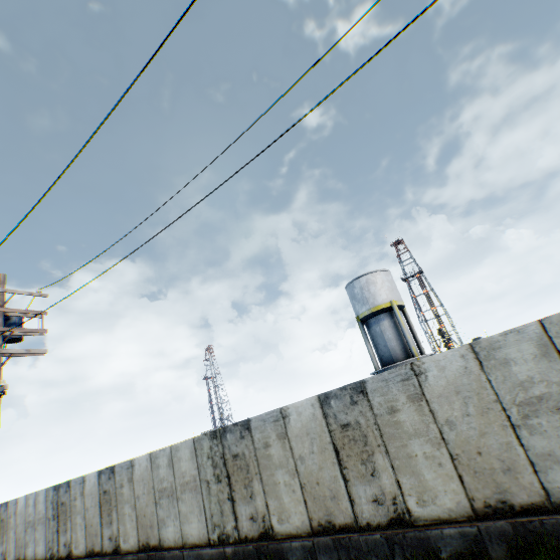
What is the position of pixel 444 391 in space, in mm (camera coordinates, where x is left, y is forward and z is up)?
(-3327, 6269, -2269)

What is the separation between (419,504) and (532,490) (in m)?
2.00

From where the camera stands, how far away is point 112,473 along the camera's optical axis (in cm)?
1250

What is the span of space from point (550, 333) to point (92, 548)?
16.8 m

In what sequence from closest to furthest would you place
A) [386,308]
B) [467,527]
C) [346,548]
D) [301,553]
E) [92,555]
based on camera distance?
[467,527] → [346,548] → [301,553] → [92,555] → [386,308]

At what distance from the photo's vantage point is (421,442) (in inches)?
249

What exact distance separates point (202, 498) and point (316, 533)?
3.95 metres

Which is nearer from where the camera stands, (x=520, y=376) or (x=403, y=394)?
(x=520, y=376)

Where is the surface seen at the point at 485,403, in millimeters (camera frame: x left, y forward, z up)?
(-3875, 5834, -2352)

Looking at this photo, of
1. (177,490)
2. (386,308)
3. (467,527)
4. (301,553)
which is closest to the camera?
(467,527)

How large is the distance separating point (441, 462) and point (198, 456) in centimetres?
718

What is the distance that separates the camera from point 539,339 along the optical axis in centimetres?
555

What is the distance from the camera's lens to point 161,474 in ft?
35.4

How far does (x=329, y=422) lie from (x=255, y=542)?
12.8 feet

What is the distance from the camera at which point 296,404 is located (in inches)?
324

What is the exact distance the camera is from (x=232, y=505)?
8.82 metres

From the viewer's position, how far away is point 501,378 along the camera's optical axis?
576 cm

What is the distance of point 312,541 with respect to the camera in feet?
23.8

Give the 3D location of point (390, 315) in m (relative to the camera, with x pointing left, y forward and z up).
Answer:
(-8.84, 25.21, -2.89)

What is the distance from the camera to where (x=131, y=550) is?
11.0m

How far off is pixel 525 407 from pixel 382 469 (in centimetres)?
306

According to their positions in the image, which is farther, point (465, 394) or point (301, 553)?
point (301, 553)

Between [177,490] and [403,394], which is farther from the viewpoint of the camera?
[177,490]
